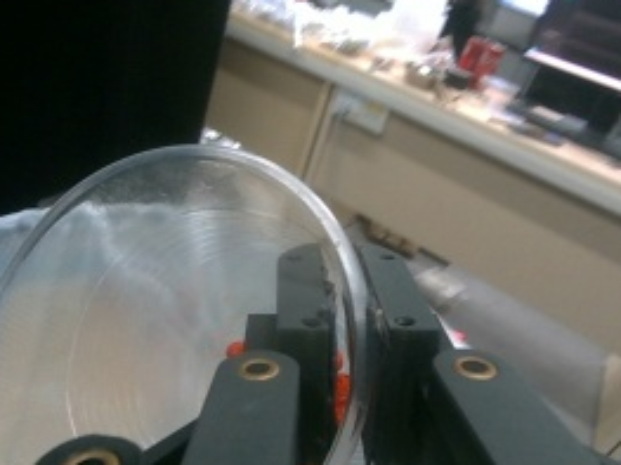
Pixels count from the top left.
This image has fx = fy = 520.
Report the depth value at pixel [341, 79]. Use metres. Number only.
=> 1.48
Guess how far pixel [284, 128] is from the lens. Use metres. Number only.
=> 1.66
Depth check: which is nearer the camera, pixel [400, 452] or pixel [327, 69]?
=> pixel [400, 452]
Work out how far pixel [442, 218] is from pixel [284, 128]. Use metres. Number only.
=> 0.57
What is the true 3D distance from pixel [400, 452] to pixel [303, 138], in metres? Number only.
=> 1.58
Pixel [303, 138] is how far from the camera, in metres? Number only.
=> 1.63
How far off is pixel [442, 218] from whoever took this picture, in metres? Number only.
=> 1.52
